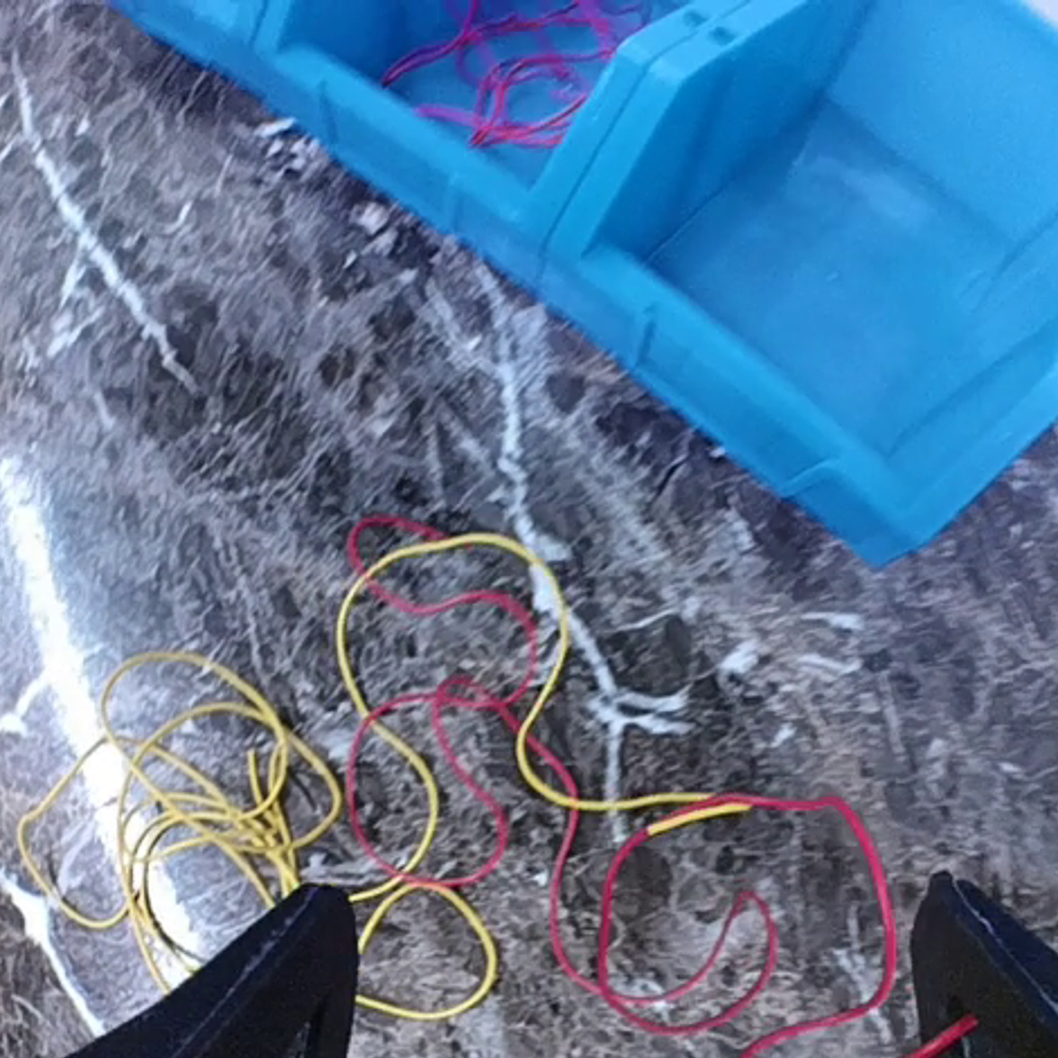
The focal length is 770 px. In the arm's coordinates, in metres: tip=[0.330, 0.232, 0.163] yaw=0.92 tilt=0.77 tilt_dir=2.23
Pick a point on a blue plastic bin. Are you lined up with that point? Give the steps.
Blue plastic bin: at (845, 223)
Spot straight below the gripper: (521, 836)
Offset right in the image ≈ 0.136 m
Offset up in the image ≈ 0.258 m
Image right, in the arm's axes = (cos(yaw), sin(yaw)) = (cos(0.92), sin(0.92)) = (0.606, 0.796)
Image up, in the arm's axes = (-sin(yaw), cos(yaw)) = (-0.796, 0.606)
Move = offset right × image right + offset up × image up = 0.136 × (0.606, 0.796) + 0.258 × (-0.796, 0.606) = (-0.123, 0.265) m
Target = tip + move = (0.330, 0.232) + (-0.123, 0.265) = (0.207, 0.497) m
Length of the move = √((-0.123)² + 0.265²) = 0.292 m
Lined up (within 0.02 m)? 0.292 ≥ 0.02, so no
